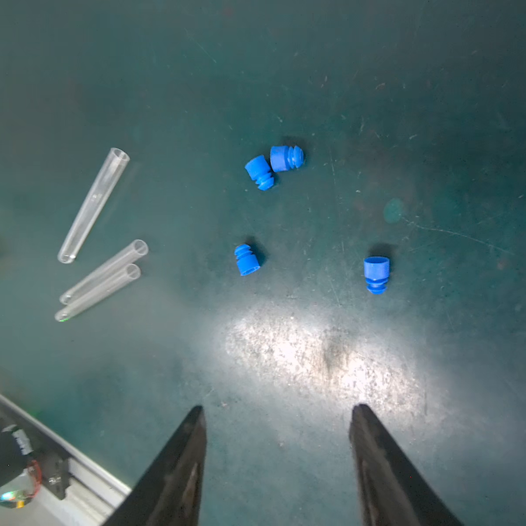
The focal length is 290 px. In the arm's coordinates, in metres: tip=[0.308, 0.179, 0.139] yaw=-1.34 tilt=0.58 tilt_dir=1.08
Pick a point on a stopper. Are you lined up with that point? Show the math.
Stopper: pixel (376, 273)
Where the gripper would land: (355, 317)
Gap right in the image ≈ 0.014 m
Gap up in the image ≈ 0.033 m
Image right, in the arm's axes = (cos(yaw), sin(yaw)) = (cos(-1.34), sin(-1.34)) = (0.229, -0.973)
Image up, in the arm's axes = (-sin(yaw), cos(yaw)) = (0.973, 0.229)
Move = gap right · image right + gap up · image up = 0.014 · (0.229, -0.973) + 0.033 · (0.973, 0.229) = (0.035, -0.006) m
New position = tip + move = (0.308, 0.179) + (0.035, -0.006) = (0.343, 0.173) m
Distance to move = √(0.035² + (-0.006)²) = 0.036 m
Lined up (within 0.02 m)? 0.036 ≥ 0.02, so no
